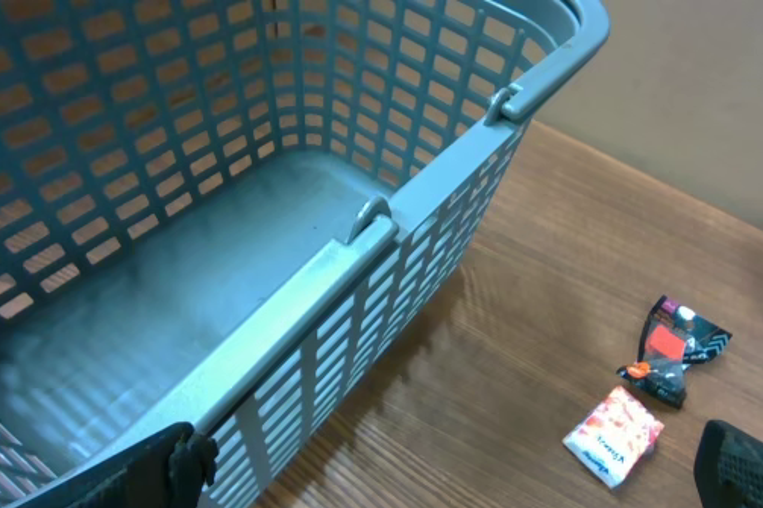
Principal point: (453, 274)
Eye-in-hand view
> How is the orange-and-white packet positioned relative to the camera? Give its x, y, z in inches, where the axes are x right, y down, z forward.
5.5, 5.2, 16.1
